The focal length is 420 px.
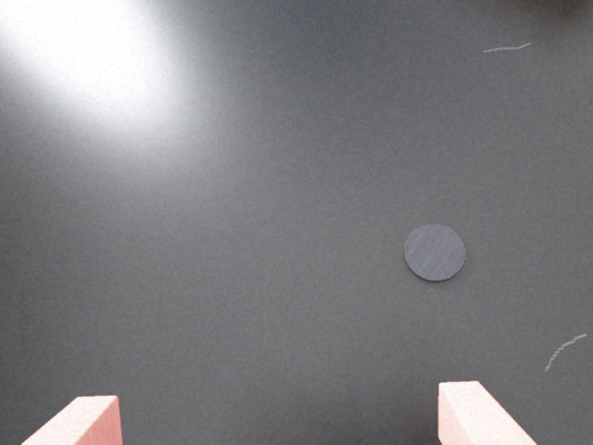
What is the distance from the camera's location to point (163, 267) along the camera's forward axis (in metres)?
0.177

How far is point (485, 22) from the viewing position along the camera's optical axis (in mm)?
189

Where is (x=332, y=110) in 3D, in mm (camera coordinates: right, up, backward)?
(17, 51, -189)

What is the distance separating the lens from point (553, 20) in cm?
18.1

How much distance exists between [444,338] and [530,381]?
2.9 centimetres

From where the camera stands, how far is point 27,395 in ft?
0.554

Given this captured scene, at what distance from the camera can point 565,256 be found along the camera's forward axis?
0.464 ft

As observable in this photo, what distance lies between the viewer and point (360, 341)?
0.482 ft

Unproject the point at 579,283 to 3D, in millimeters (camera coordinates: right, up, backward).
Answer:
(98, -21, -137)

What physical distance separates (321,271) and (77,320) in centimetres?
10.2

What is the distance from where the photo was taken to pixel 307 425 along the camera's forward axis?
141mm

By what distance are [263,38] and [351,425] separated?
0.183 metres

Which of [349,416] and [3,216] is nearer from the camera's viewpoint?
[349,416]

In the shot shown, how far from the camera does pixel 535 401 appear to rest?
0.418ft

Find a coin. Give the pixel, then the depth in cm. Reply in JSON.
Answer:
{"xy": [435, 252], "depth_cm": 15.1}

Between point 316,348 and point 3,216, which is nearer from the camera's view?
point 316,348

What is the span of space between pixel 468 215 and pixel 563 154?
0.149ft
